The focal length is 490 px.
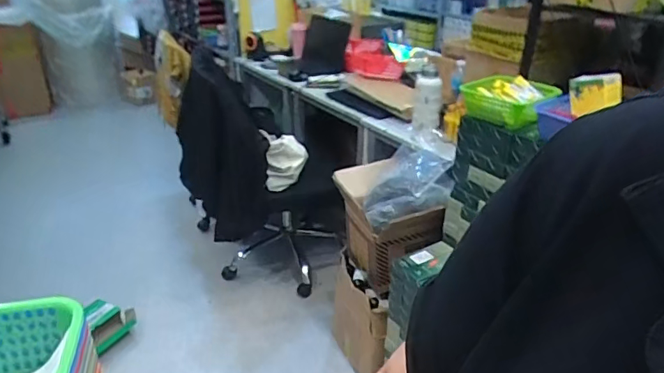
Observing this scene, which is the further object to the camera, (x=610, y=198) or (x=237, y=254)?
(x=237, y=254)

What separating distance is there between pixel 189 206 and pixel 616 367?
2.37m

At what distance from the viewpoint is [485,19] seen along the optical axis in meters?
1.49

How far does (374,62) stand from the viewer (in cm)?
217.0

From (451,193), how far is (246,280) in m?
1.08

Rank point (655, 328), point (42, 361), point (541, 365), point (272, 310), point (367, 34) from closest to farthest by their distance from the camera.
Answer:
point (655, 328) → point (541, 365) → point (42, 361) → point (272, 310) → point (367, 34)

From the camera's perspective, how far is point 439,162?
1.45m

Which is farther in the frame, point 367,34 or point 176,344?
point 367,34

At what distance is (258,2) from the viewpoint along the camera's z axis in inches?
102.29

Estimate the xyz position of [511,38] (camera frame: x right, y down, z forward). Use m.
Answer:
(0.538, -0.444, 1.464)

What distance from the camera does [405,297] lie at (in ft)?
4.31

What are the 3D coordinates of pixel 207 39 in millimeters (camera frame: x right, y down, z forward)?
(-684, -803, 2677)

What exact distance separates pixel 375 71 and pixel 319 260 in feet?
2.89

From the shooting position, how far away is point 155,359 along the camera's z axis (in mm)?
1722

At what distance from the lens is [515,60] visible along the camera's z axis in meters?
1.47

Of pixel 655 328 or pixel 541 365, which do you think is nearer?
pixel 655 328

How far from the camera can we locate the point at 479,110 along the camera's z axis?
1234mm

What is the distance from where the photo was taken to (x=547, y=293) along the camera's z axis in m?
0.20

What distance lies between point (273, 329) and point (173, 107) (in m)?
1.03

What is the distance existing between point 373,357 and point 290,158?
2.721 ft

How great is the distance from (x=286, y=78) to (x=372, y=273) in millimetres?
1199

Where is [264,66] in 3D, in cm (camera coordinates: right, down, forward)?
(-34.4, -61.1, 249.6)

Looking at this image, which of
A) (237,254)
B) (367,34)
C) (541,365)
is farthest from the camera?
(367,34)
